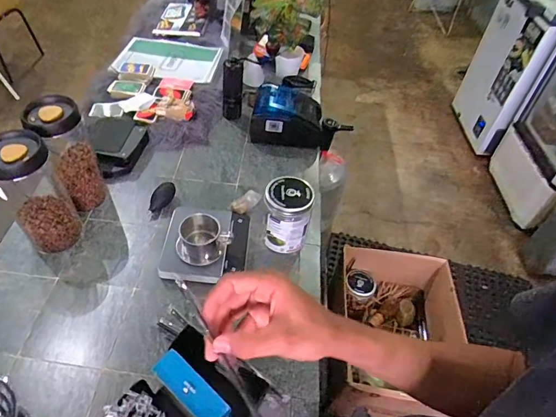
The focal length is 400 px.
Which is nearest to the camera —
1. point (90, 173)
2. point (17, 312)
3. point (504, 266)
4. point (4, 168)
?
point (4, 168)

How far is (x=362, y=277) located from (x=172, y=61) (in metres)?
0.906

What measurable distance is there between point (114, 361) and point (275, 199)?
38.2 centimetres

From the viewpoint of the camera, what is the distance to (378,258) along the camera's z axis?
48.12 inches

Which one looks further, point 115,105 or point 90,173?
point 115,105

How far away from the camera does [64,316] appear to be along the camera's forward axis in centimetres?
66.2

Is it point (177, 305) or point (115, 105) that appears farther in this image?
point (115, 105)

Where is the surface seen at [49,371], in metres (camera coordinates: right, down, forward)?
(-0.363, 0.259, 0.595)

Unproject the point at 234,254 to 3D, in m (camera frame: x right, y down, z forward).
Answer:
(-0.087, 0.090, 0.763)

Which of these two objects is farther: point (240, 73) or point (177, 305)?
point (240, 73)

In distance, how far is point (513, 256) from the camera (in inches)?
88.93

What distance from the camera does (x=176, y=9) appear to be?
150.4 centimetres

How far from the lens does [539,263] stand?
203.8cm

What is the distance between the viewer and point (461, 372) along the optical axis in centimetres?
44.9

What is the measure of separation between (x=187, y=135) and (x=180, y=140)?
0.024 metres

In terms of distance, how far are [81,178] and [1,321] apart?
0.980ft

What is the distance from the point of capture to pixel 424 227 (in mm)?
2404

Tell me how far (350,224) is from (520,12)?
61.37 inches

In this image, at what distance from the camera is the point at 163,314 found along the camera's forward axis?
677 mm

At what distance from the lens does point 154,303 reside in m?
0.690

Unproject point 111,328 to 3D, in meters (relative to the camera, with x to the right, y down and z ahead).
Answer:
(-0.286, 0.206, 0.653)

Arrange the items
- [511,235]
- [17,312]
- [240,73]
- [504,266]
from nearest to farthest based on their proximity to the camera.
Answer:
[17,312] → [240,73] → [504,266] → [511,235]

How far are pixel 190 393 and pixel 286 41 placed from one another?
3.007 ft
